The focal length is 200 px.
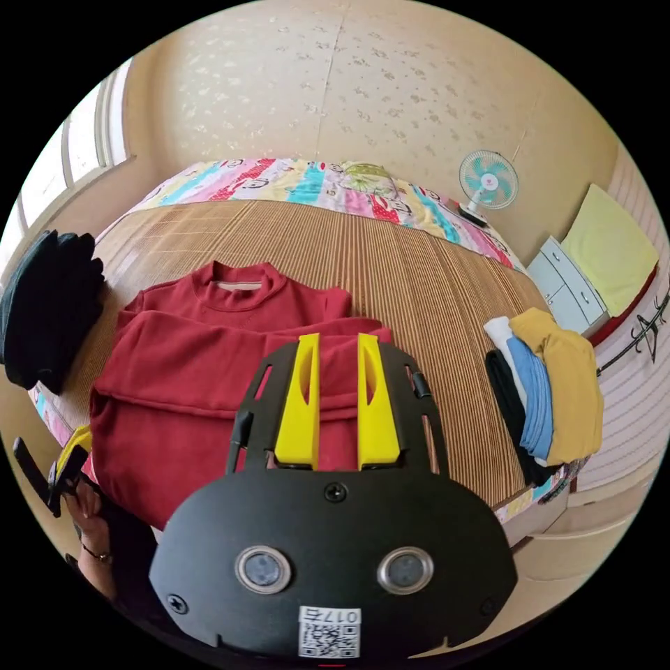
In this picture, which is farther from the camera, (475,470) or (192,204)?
(192,204)

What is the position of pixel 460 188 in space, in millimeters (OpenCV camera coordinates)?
(946, -1162, 1034)

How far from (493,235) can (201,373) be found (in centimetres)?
155.7

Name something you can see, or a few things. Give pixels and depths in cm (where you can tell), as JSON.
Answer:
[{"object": "mat", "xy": [419, 294], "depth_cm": 45.7}, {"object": "fan", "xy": [488, 181]}, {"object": "red shirt", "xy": [210, 377], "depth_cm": 25.5}]

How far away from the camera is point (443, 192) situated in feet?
3.60

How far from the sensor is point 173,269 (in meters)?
0.37

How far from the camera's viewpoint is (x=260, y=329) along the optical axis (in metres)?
0.31

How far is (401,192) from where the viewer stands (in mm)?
905

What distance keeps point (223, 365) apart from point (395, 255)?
518 mm

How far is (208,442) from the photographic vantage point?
0.720ft

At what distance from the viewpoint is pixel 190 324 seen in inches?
10.86

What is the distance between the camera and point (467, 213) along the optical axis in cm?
93.7

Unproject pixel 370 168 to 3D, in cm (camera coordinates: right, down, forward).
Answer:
(20.2, -101.3, 87.3)

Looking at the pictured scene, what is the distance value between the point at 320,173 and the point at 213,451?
4.213 feet

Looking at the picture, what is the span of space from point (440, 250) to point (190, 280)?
2.496ft

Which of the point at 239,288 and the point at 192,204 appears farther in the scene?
the point at 192,204

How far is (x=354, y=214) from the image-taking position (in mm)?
631
